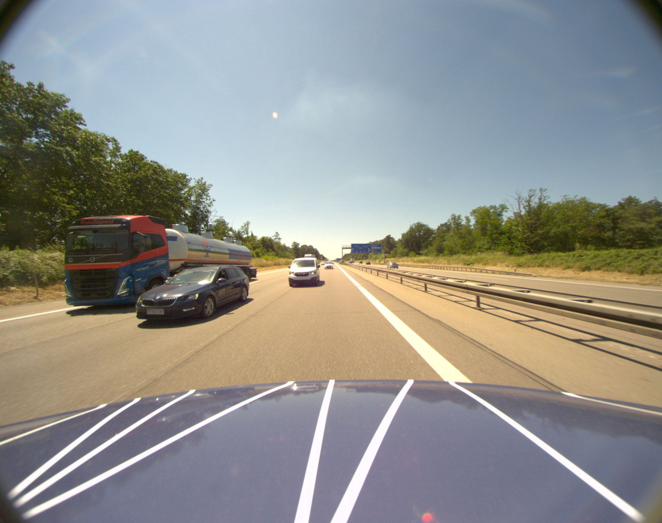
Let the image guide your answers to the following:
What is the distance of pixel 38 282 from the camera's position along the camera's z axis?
37.7ft

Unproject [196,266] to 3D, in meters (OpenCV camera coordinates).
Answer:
(-7.75, 0.15, 13.24)

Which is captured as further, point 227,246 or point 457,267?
point 457,267

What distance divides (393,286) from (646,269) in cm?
2185

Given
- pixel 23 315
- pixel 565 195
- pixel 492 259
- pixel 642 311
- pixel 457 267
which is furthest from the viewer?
pixel 565 195

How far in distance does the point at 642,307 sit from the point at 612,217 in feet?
220

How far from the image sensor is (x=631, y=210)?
2081 inches

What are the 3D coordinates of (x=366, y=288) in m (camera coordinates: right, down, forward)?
(1.92, 1.37, 13.06)

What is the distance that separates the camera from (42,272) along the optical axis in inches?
502

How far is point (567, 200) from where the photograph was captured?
160ft

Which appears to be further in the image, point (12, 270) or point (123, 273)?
point (12, 270)

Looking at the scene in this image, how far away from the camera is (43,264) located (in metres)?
13.3

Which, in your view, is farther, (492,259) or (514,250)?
(514,250)

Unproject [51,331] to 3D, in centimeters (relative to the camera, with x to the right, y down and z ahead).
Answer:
(-753, 180, 623)

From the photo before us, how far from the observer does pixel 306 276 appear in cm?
1392

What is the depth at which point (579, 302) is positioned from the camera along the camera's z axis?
907 centimetres

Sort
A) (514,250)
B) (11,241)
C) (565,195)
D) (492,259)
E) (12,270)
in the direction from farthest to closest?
1. (565,195)
2. (514,250)
3. (492,259)
4. (11,241)
5. (12,270)

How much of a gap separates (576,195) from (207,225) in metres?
78.0

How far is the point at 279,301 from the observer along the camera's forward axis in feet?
32.6

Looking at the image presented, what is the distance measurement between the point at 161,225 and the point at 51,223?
22401mm

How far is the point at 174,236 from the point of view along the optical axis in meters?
12.1

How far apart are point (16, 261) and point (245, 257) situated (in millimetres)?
12112

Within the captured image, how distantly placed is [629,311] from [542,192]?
5960cm
